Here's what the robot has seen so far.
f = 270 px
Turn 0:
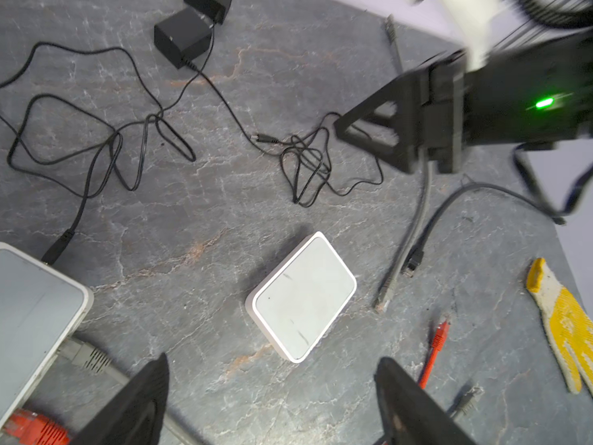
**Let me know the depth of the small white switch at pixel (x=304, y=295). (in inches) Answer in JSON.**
{"value_in": 10.2}

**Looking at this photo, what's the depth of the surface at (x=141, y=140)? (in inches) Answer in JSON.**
{"value_in": 9.5}

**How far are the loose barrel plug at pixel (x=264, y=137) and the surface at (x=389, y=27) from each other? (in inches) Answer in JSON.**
{"value_in": 13.6}

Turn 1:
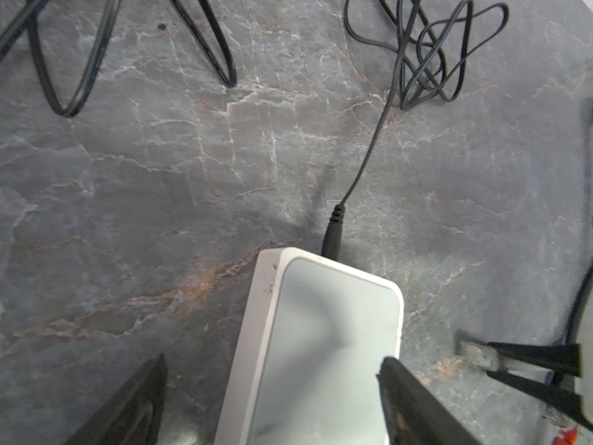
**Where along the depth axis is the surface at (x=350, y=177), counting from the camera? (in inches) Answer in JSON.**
{"value_in": 6.1}

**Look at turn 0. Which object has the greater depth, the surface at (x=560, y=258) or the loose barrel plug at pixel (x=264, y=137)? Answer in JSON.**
{"value": "surface at (x=560, y=258)"}

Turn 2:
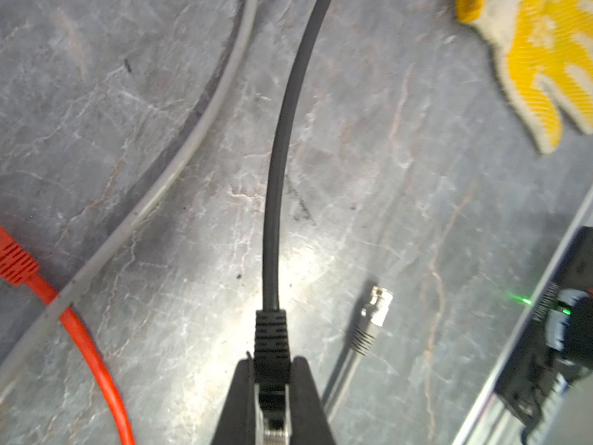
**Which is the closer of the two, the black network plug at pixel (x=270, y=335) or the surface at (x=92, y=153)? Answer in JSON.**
{"value": "black network plug at pixel (x=270, y=335)"}

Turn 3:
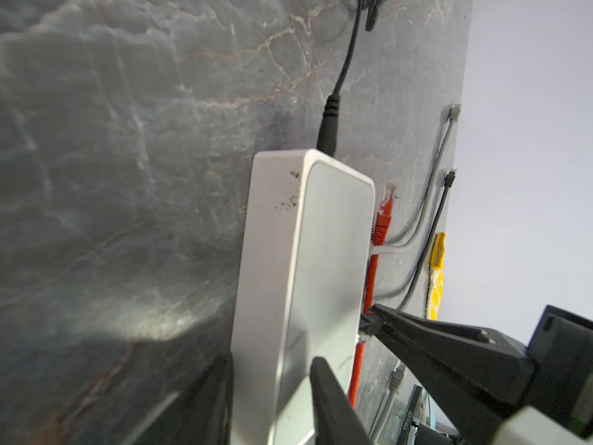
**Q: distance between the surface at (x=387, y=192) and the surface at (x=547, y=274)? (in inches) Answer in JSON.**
{"value_in": 23.4}

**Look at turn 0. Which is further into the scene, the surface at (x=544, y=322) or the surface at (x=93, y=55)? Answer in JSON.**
{"value": "surface at (x=544, y=322)"}

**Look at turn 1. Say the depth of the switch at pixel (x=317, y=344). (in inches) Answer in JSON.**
{"value_in": 4.3}

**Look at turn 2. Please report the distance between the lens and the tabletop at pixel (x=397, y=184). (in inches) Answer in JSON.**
{"value_in": 7.9}

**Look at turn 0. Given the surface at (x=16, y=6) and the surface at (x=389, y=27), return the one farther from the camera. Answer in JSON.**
{"value": "surface at (x=389, y=27)"}

